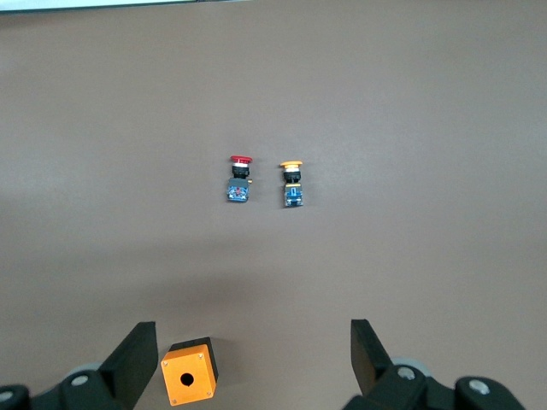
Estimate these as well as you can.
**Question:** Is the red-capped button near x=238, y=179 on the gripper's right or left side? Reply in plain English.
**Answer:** Relative to the end effector, the red-capped button near x=238, y=179 falls on the left.

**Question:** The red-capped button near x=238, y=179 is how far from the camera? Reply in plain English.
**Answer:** Seen from the camera, the red-capped button near x=238, y=179 lies at a depth of 56.3 centimeters.

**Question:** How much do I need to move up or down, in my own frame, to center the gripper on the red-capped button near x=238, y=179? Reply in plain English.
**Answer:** Looking through the wrist camera, the vertical separation between the gripper's forward line and the red-capped button near x=238, y=179 is 5.8 centimeters up.

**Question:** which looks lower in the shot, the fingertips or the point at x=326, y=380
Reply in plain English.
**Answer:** The point at x=326, y=380 is lower in the shot.

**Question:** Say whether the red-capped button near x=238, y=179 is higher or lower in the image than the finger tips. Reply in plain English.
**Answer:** In the image, the red-capped button near x=238, y=179 appears higher than the finger tips.

